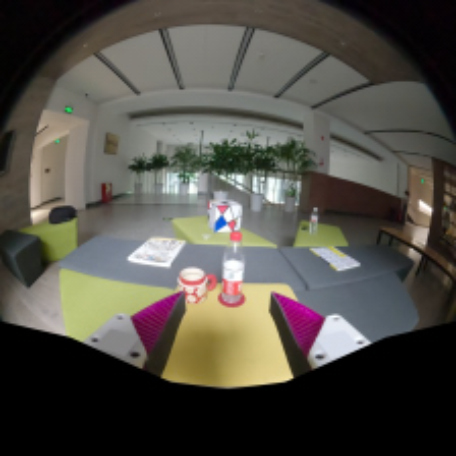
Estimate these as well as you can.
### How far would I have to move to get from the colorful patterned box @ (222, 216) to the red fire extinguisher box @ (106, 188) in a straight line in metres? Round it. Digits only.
4.83

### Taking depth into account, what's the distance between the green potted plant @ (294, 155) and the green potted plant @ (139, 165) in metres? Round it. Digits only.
5.12

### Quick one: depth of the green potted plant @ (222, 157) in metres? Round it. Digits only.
3.82

